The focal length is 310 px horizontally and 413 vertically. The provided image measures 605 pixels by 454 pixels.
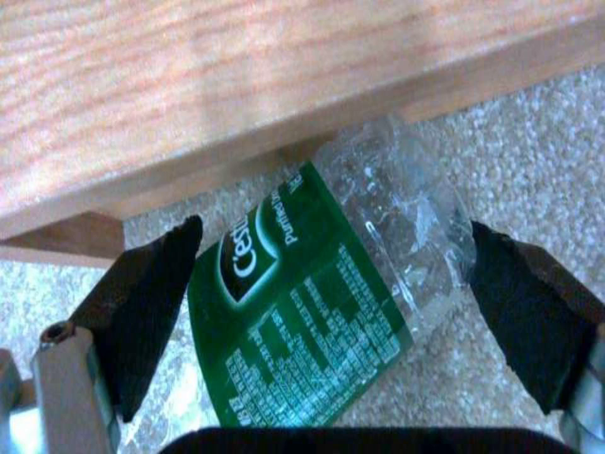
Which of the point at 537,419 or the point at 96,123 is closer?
the point at 96,123

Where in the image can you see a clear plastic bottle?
(302, 297)

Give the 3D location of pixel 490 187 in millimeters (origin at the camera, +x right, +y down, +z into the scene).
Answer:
(85, -14, 138)

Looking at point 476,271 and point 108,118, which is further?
point 476,271

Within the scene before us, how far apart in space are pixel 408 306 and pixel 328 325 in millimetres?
25

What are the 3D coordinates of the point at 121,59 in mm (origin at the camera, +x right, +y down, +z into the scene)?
(-50, -34, 83)

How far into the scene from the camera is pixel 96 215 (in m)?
0.139

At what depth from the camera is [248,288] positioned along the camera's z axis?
0.098 metres

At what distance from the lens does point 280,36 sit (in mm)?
79

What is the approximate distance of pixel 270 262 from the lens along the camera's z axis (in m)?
0.098

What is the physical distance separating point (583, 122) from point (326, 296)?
0.450 ft

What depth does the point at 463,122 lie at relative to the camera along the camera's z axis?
14.2 cm

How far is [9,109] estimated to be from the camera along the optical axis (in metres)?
0.085

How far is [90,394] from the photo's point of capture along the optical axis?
0.061 metres

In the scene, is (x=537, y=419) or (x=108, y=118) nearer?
(x=108, y=118)

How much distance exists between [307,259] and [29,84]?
0.284ft

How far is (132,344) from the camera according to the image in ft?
0.268

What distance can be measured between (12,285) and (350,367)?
182 millimetres
